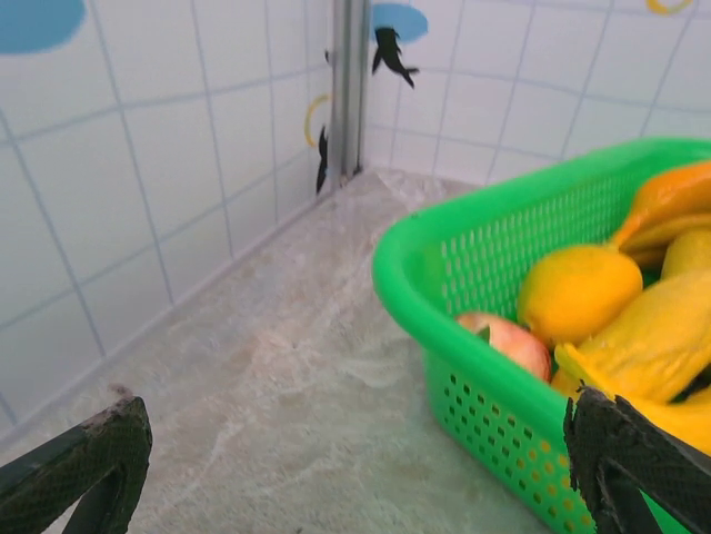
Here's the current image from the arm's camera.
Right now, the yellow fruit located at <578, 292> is 20.0 cm from the gripper tips.
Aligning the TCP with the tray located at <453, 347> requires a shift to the right.
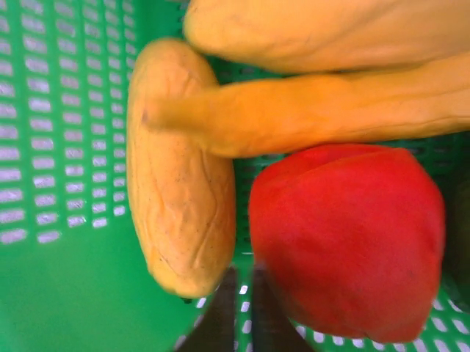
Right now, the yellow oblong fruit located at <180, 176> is 4.8 cm from the gripper tips.
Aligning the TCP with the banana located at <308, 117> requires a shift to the right.
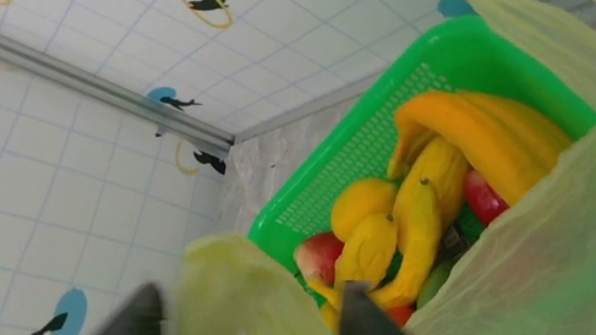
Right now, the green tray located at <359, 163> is 43.8 cm from the gripper tips.
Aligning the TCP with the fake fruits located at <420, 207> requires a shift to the right.
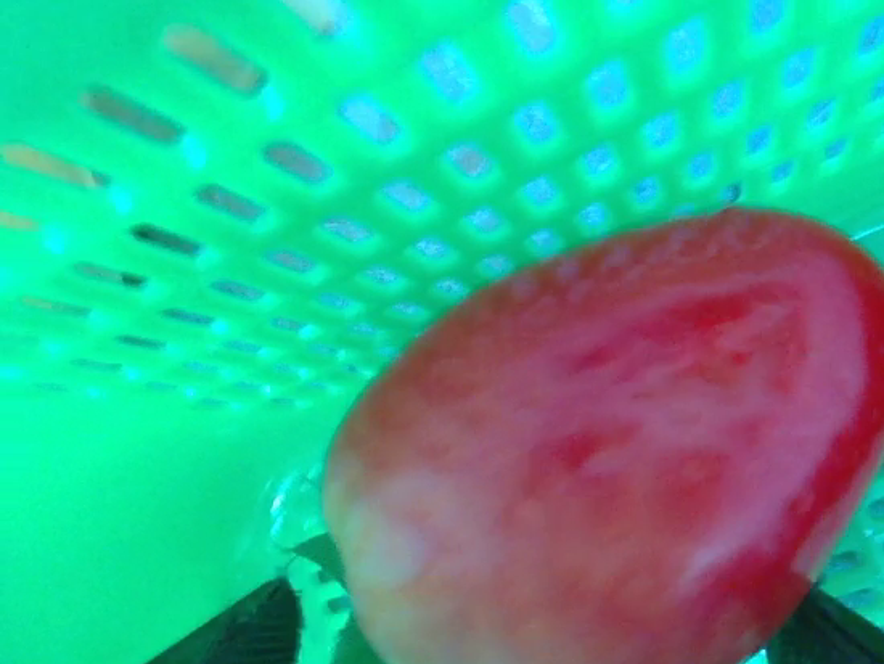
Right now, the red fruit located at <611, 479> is 3.5 cm from the gripper tips.
